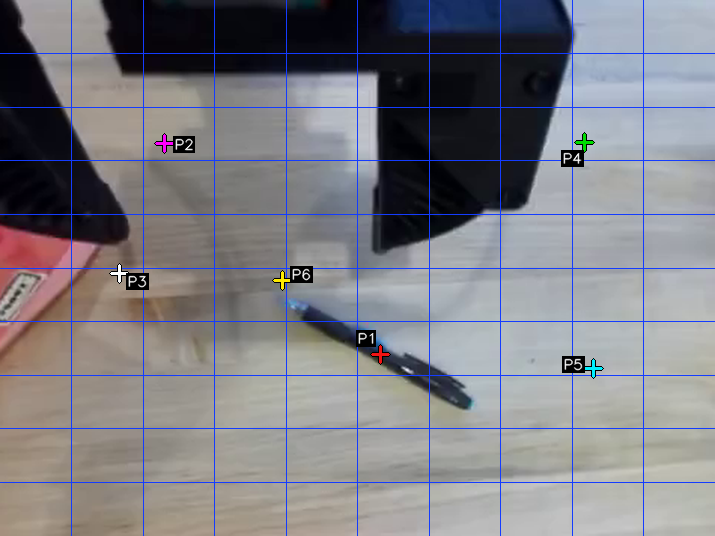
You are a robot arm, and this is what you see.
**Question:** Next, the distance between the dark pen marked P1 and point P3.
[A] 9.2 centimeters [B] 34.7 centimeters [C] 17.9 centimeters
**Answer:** [C] 17.9 centimeters

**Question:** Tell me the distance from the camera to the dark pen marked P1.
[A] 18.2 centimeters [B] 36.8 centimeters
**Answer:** [B] 36.8 centimeters

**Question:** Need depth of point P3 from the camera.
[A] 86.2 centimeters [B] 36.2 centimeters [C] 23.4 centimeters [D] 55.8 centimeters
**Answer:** [B] 36.2 centimeters

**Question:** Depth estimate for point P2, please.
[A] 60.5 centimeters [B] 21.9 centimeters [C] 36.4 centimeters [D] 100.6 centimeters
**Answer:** [C] 36.4 centimeters

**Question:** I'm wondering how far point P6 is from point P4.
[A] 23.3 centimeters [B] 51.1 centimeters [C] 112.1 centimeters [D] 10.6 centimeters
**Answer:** [A] 23.3 centimeters

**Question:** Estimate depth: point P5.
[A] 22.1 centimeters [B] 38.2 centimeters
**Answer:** [B] 38.2 centimeters

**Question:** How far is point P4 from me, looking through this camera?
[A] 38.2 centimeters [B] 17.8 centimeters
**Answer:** [A] 38.2 centimeters

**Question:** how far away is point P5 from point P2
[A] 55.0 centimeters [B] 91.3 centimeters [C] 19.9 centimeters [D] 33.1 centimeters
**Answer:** [D] 33.1 centimeters

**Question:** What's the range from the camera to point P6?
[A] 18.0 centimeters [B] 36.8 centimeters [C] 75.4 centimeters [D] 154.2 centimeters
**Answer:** [B] 36.8 centimeters

